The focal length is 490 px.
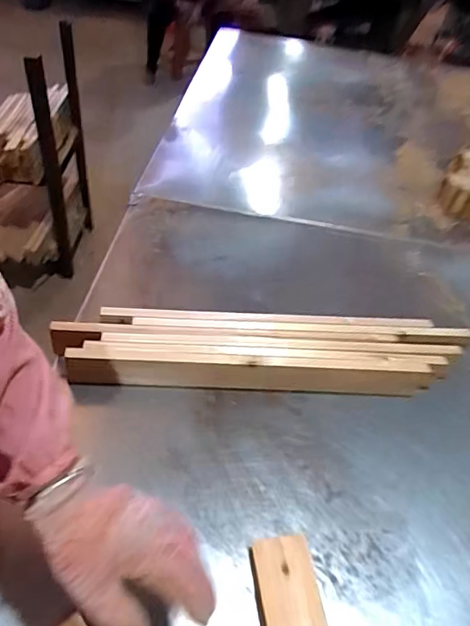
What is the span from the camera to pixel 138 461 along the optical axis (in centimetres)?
60.3

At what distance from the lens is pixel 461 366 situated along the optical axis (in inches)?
29.44

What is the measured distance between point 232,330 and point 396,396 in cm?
25.0

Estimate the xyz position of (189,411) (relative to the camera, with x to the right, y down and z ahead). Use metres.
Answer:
(-0.063, 0.134, 0.671)

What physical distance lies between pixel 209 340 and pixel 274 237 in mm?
321

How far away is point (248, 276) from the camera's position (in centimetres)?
85.5

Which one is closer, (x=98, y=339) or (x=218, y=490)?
(x=218, y=490)

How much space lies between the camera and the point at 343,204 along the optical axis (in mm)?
1115

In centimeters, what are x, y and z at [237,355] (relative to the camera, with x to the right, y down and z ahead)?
(0.2, 5.8, 67.4)

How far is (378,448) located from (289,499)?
0.142m

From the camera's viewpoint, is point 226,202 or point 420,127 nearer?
point 226,202

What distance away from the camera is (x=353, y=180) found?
1.114m

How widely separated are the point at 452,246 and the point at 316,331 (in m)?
0.414

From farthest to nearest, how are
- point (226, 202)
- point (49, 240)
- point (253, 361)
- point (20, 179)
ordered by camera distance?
point (49, 240) > point (20, 179) > point (226, 202) > point (253, 361)

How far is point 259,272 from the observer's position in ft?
2.834

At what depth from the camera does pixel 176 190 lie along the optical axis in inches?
41.08

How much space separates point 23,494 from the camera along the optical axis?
0.397m

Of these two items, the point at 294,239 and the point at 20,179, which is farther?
the point at 20,179

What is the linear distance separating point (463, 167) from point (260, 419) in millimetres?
715

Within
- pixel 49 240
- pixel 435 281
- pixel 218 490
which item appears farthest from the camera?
pixel 49 240

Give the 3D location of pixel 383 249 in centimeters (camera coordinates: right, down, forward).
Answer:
(27.7, -12.0, 92.5)

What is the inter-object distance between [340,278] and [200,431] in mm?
381

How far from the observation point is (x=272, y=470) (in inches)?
24.53
